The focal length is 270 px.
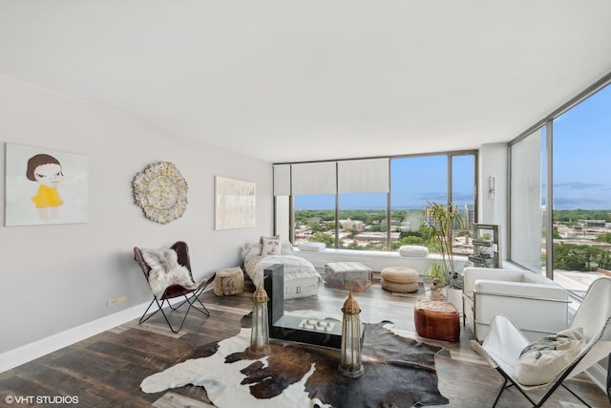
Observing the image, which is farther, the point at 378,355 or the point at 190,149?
the point at 190,149

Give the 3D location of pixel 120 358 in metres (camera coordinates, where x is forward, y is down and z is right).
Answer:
(2.57, 1.49, -1.78)

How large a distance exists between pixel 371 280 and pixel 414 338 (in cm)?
199

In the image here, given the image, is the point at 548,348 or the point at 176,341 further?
the point at 176,341

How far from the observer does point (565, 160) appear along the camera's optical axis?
9.78 ft

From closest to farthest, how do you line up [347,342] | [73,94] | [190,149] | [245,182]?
[347,342]
[73,94]
[190,149]
[245,182]

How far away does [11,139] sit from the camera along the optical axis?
8.16 feet

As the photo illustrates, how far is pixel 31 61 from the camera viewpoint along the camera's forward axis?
2.17m

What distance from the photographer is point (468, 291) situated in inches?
130

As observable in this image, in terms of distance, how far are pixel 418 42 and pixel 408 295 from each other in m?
3.86

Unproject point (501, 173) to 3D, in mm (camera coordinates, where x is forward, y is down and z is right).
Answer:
(4754, -545, 3503)

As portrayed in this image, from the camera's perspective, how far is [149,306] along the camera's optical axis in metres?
3.40

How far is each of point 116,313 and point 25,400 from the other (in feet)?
4.34

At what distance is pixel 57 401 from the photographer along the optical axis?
2.01 m

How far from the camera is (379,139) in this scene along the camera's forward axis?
4.52 m

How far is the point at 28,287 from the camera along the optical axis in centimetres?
258

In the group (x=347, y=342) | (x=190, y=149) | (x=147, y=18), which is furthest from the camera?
(x=190, y=149)

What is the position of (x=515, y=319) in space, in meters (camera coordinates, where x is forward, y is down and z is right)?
(2.59, 1.12, 2.04)

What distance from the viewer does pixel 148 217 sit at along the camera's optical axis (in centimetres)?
371

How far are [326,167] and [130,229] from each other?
4.28 meters

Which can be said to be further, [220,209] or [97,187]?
[220,209]

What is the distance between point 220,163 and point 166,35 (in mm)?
3393

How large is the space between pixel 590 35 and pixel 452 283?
3179 mm
